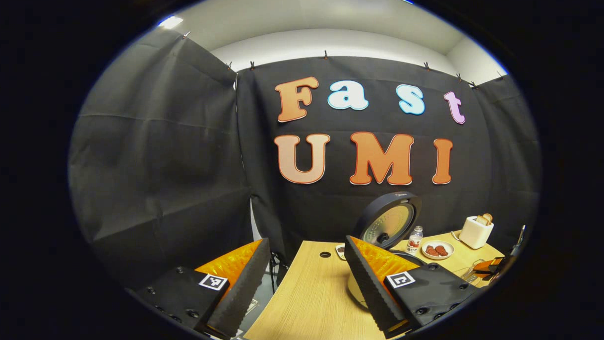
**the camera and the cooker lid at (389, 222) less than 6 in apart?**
no

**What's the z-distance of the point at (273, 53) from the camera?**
Close to 35.1 in.

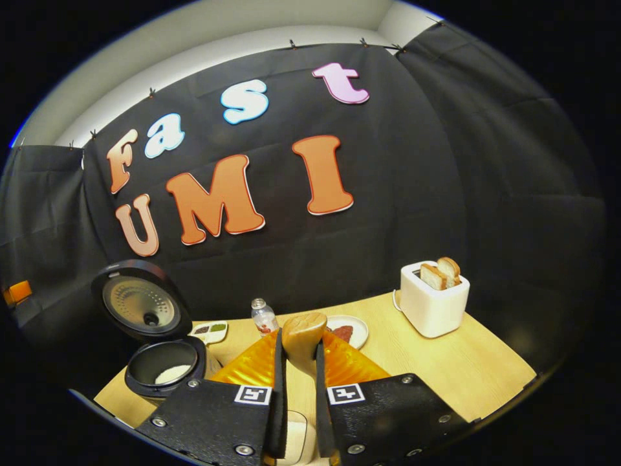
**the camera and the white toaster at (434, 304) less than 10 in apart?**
no

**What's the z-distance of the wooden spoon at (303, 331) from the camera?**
Close to 4.3 in.

